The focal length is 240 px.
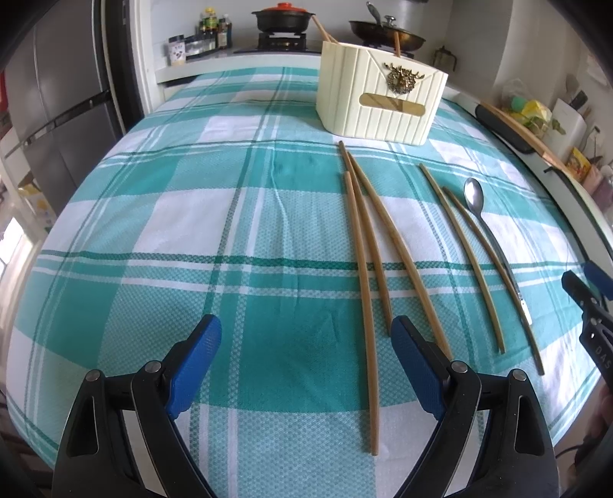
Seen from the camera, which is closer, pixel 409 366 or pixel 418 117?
pixel 409 366

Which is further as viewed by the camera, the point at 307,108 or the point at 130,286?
the point at 307,108

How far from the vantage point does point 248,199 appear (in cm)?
19.7

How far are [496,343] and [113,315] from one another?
0.286m

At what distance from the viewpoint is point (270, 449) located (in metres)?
0.090

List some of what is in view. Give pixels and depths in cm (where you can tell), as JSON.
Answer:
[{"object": "cream utensil holder", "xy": [379, 100], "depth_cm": 24.0}, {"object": "metal spoon", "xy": [494, 245], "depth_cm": 19.2}, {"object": "fridge", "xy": [58, 115]}]

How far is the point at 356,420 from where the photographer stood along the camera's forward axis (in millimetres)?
103

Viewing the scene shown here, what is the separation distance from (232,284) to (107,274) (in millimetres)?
112

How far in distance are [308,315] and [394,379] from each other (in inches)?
2.59

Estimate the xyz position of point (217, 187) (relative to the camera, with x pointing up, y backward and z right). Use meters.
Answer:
(0.062, -0.205, -0.082)

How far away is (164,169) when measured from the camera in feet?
0.730

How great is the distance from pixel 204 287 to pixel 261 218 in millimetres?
71

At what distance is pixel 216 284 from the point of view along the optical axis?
0.148 m

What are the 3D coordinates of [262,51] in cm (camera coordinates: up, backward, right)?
(66.8, -56.2, -14.0)

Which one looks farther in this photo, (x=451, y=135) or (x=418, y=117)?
(x=451, y=135)

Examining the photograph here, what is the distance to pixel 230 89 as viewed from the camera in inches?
16.22

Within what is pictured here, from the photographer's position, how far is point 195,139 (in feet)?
0.869

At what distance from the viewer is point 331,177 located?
0.740 feet
